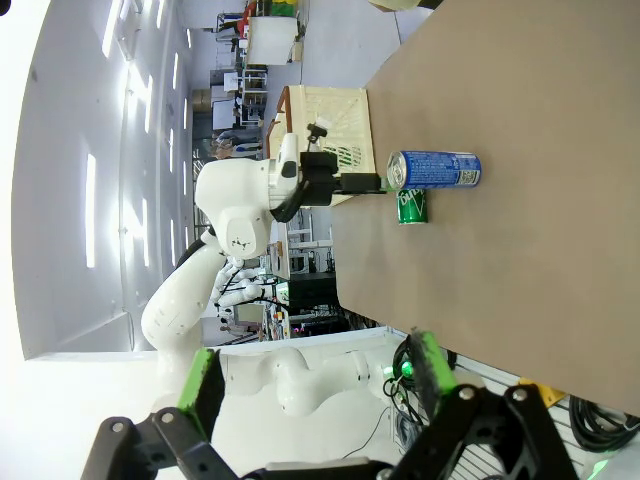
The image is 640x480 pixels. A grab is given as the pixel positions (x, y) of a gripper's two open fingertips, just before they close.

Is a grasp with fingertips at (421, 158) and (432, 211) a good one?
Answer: No

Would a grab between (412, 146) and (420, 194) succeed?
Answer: Yes

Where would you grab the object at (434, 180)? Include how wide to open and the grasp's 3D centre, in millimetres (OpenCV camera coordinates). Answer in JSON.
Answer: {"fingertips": [[416, 143], [416, 196]], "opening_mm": 73, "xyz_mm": [133, -105, 475]}

